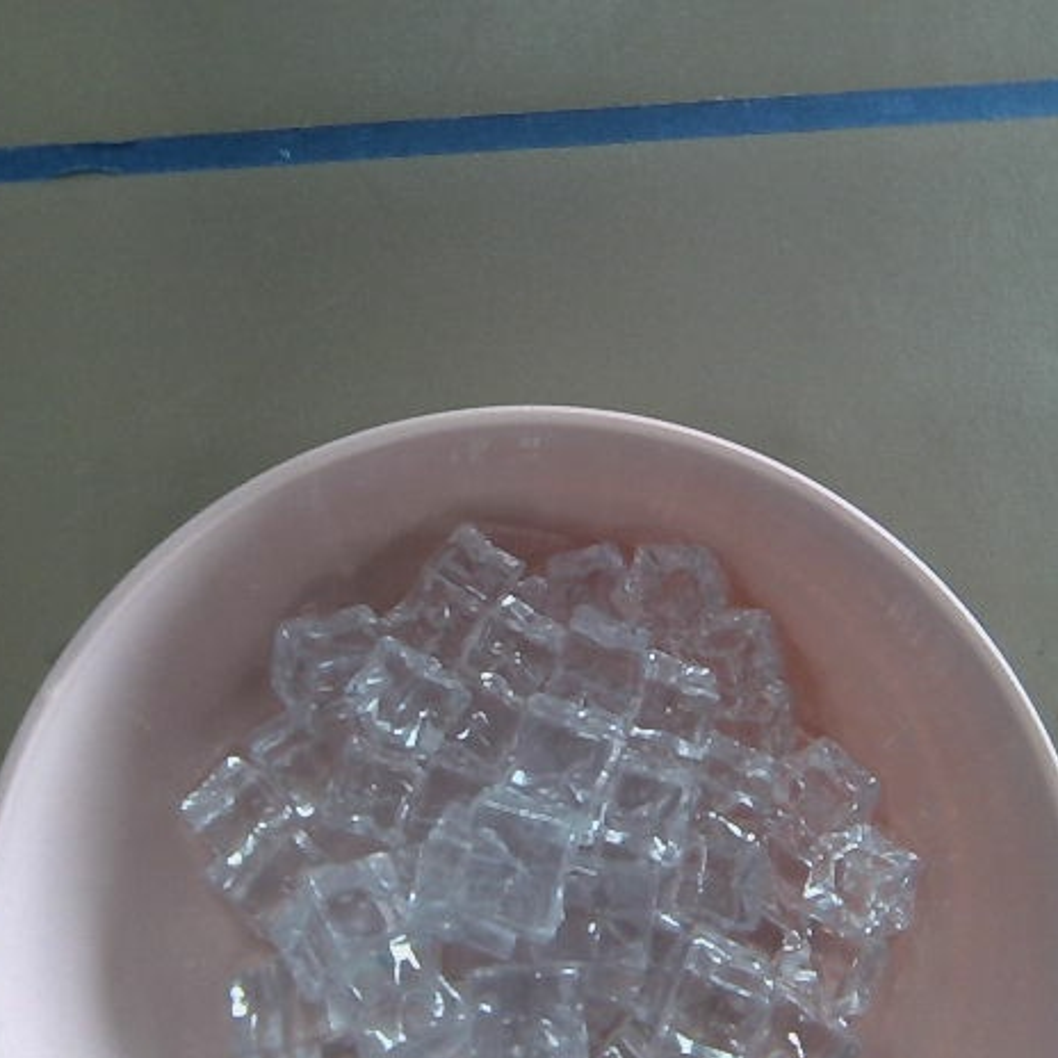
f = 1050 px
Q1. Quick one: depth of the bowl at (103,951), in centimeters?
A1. roughly 22 cm

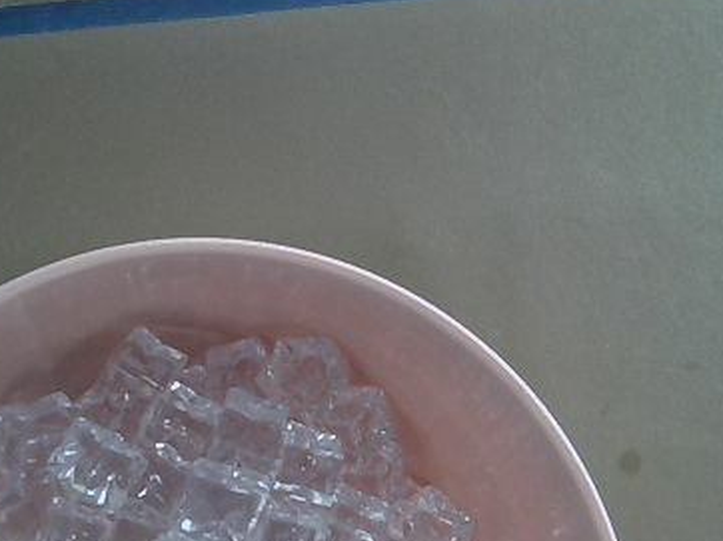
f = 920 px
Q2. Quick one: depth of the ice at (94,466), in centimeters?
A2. roughly 27 cm

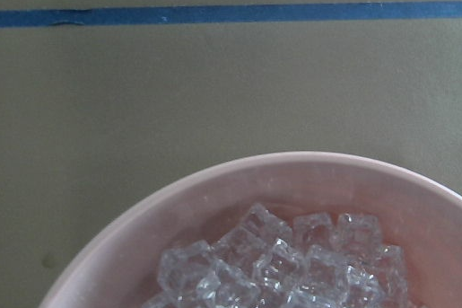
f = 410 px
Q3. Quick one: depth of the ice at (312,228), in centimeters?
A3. roughly 20 cm

